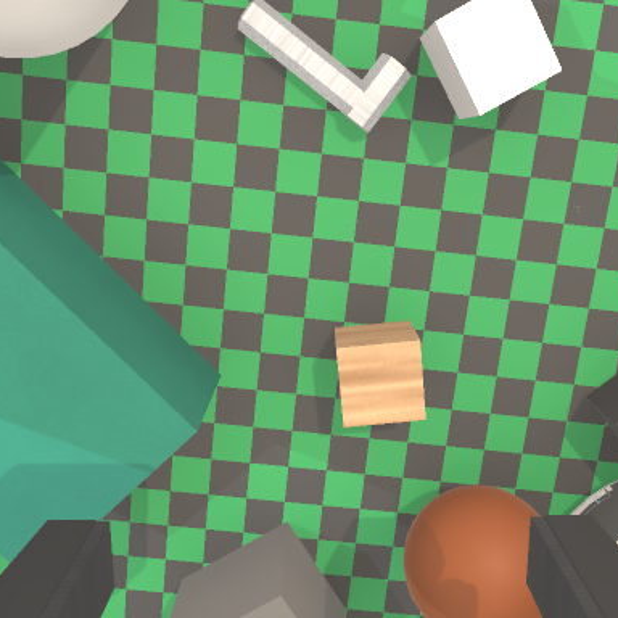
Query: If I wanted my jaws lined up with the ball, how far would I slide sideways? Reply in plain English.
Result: Measured sideways from the fingers, the position of the ball is 4 centimeters to the right.
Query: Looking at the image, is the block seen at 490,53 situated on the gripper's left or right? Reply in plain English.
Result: The side of the gripper that the block seen at 490,53 is on is the right.
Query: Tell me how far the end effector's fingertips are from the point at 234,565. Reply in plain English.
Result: The point at 234,565 is located 10 centimeters from the end effector's fingertips.
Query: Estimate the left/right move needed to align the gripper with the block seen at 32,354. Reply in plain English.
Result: Seen from the wrist camera, the block seen at 32,354 is offset from the fingertips by 7 centimeters to the left.
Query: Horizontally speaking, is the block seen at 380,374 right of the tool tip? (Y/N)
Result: Y.
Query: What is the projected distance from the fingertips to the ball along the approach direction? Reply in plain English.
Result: The forward distance from the fingertips along the gripper's axis to the ball is 5 centimeters.
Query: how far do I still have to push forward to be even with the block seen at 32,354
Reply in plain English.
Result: The forward offset of the block seen at 32,354 from the gripper's fingertips along the gripper's axis is 5 centimeters.
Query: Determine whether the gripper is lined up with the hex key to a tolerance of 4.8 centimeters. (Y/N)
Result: N.
